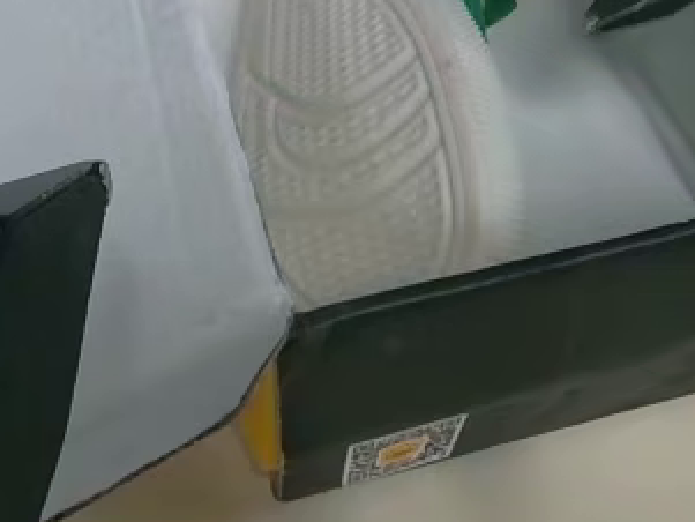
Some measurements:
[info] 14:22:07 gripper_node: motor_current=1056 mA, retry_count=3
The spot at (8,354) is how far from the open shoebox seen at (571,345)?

approximately 12 cm

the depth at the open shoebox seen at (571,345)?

approximately 17 cm

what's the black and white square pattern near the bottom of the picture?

a qr code

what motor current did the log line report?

the log reported a motor current of 1056 mA.

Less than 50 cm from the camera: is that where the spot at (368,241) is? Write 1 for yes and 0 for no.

1

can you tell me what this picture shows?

a pale, textured shoe sole sits inside an open dark box with a light interior and a qr code on its side.

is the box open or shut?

open

